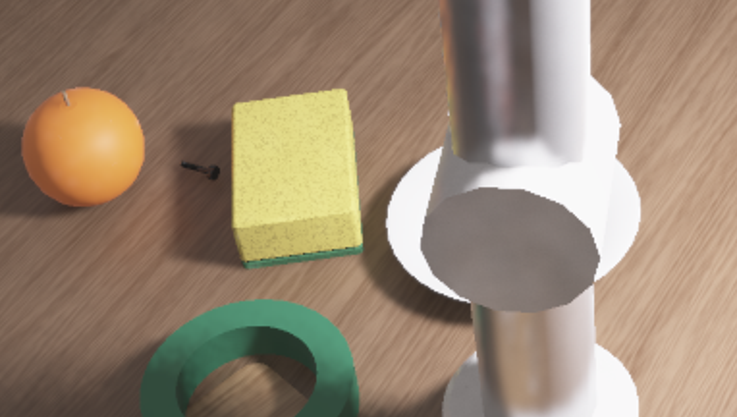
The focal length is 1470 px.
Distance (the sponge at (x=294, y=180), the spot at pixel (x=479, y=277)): 27.1cm
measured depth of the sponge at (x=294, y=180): 86.2cm
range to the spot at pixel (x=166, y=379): 78.3cm
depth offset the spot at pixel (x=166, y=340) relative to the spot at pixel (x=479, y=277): 19.2cm
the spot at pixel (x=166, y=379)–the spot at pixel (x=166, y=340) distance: 2.8cm
